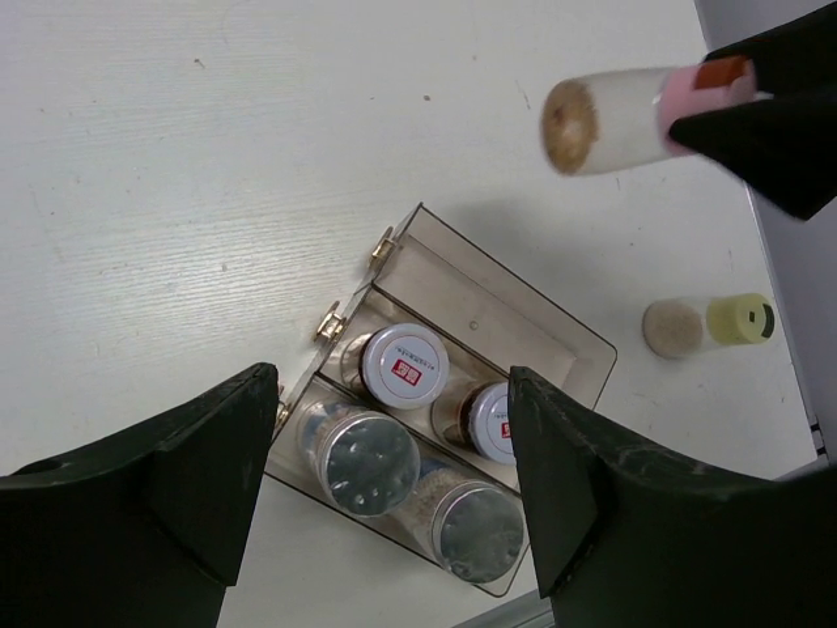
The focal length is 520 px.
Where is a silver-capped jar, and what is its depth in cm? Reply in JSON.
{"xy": [361, 454], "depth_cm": 29.1}
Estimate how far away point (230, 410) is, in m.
0.11
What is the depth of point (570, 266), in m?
0.53
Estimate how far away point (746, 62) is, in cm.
25.8
